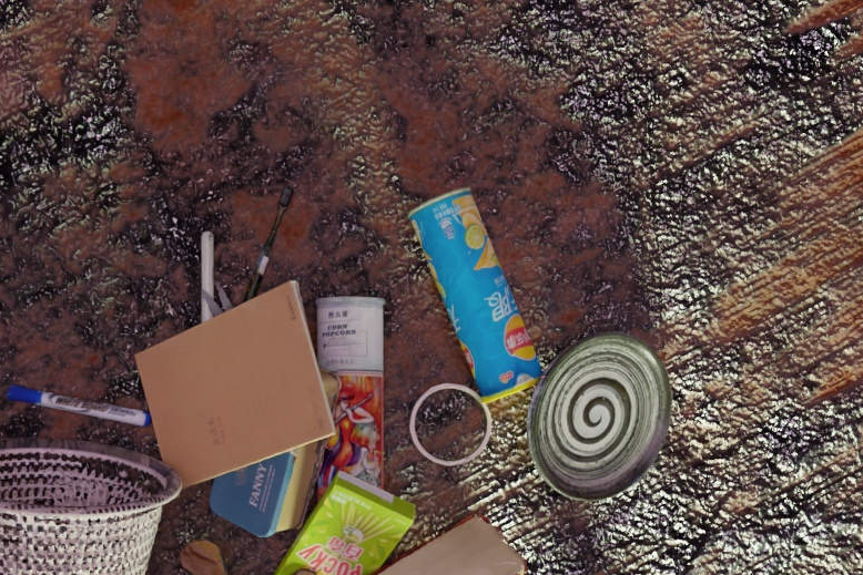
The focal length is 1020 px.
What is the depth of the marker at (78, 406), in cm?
104.3
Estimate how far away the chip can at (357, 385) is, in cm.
103.1
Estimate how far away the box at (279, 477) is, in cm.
100.2
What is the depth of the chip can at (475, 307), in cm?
103.7
